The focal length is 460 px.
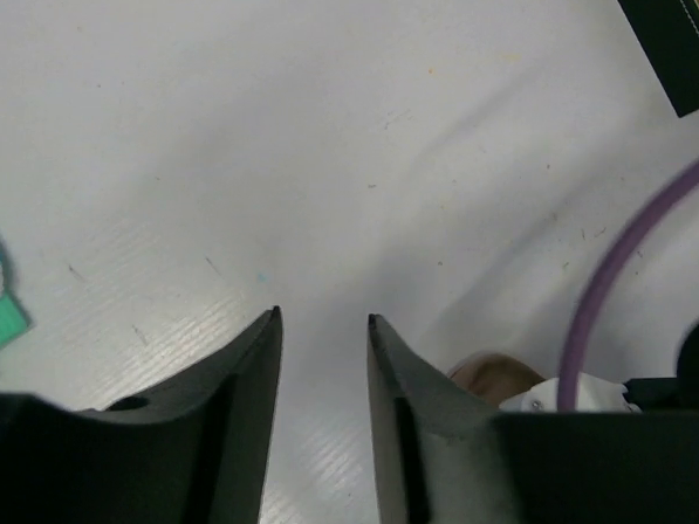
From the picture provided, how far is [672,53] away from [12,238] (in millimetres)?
517

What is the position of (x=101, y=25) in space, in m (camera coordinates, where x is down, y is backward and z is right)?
(-0.167, -0.320, -0.175)

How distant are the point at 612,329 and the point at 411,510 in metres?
0.352

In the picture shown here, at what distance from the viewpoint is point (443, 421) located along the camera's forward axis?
0.218 ft

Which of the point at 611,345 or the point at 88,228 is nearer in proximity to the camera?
the point at 88,228

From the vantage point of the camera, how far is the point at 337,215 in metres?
0.330

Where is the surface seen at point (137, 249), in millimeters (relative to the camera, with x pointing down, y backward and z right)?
(-8, -302, -141)

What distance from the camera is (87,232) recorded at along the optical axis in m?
0.298

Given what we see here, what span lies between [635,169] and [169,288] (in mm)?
378

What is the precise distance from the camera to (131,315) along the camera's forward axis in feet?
0.968

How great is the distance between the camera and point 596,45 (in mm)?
394

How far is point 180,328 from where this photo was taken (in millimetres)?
299

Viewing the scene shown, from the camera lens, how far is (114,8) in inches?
12.71

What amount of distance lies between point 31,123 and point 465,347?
0.337 m

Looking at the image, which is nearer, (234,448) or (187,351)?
(234,448)

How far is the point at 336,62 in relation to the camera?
34.8cm

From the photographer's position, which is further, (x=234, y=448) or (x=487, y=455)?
(x=234, y=448)

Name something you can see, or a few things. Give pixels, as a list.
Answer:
- purple cable (626,254)
